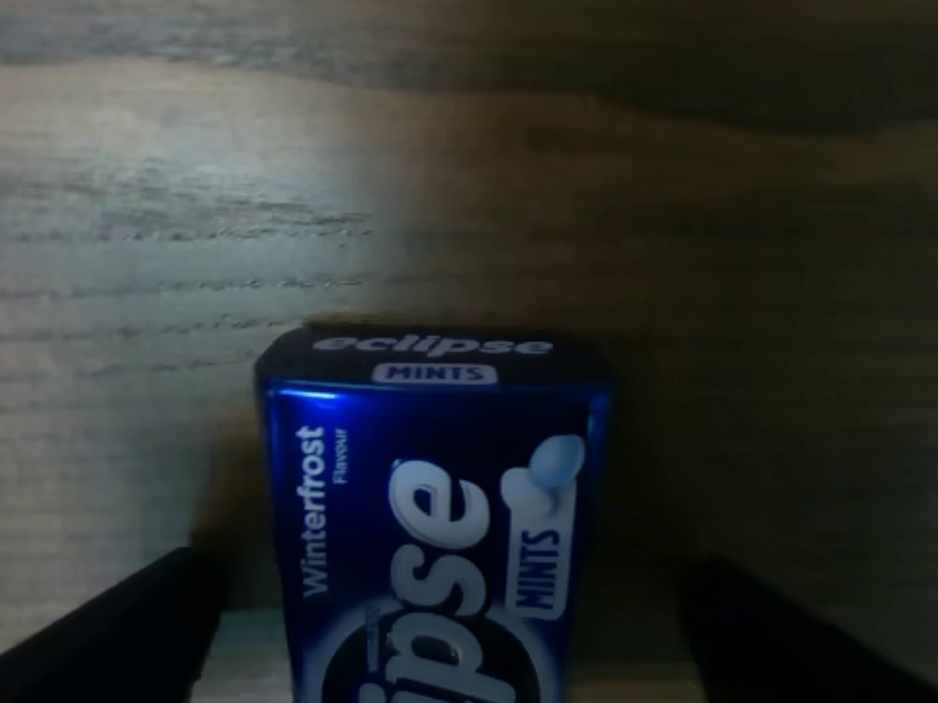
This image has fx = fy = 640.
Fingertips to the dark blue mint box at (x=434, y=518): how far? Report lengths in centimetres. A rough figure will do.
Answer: 3 centimetres.
